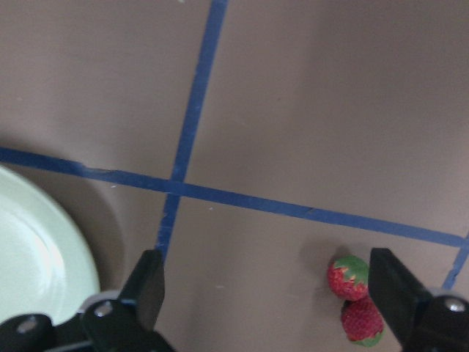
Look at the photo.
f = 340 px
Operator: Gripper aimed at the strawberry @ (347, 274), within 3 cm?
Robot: no
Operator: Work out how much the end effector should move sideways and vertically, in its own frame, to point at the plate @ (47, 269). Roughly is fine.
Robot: left: 15 cm and down: 4 cm
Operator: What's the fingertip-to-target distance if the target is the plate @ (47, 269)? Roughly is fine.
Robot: 17 cm
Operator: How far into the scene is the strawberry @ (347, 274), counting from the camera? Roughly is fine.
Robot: 25 cm
